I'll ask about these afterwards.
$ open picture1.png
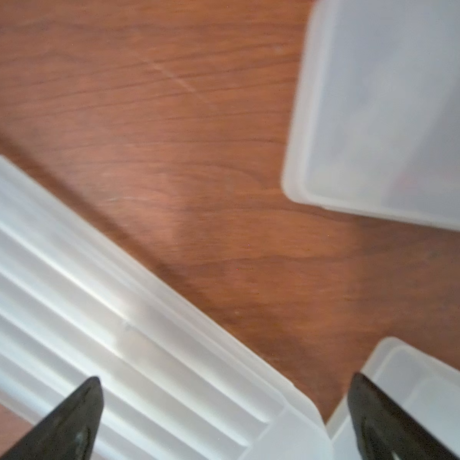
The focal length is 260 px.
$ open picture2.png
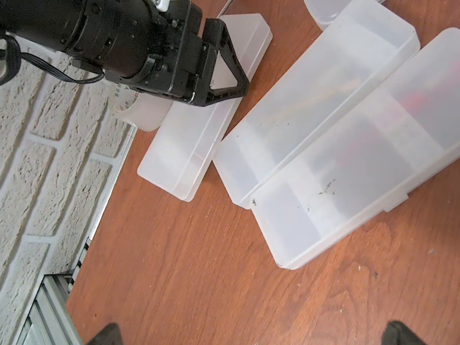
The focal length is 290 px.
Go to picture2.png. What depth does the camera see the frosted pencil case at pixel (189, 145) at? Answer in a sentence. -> Its depth is about 31.7 cm.
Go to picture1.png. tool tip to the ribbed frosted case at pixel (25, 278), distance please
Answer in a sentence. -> It measures 9.7 cm.
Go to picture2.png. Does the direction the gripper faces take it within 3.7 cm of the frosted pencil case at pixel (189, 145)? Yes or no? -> no
